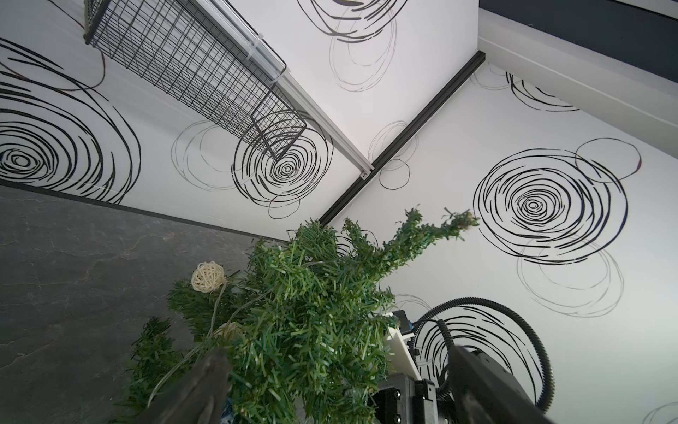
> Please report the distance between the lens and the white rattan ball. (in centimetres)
24.6 centimeters
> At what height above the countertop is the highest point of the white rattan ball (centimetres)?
23.4 centimeters
